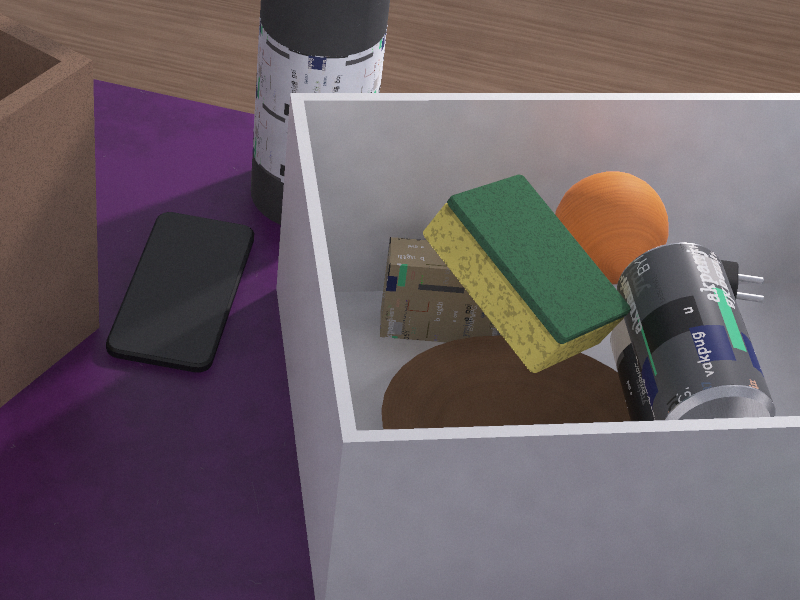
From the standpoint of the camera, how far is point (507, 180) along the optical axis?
40.97 inches

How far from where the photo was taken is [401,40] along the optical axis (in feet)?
8.599

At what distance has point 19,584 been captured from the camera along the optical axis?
3.323 feet

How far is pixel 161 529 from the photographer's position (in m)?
1.053

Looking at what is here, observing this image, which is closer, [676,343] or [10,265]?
[676,343]

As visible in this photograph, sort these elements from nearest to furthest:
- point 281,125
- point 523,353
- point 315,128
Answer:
point 523,353, point 315,128, point 281,125

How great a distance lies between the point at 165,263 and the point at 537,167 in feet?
0.883

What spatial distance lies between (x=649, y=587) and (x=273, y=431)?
0.869 feet

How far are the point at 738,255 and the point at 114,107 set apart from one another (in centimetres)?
49.3

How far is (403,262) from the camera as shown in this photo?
1.146 meters

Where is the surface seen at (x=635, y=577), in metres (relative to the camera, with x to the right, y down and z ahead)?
(0.137, 0.161, 1.005)

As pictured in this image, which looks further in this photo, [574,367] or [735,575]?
[574,367]

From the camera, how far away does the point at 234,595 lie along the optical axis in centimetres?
102.2

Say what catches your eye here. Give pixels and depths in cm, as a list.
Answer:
- sponge [526,271]: 99.4 cm

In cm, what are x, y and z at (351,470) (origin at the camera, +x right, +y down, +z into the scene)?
(-2.5, 8.9, 90.6)

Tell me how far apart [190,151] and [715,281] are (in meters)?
0.474

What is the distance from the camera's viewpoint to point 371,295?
4.005 ft

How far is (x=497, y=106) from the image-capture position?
1126 millimetres
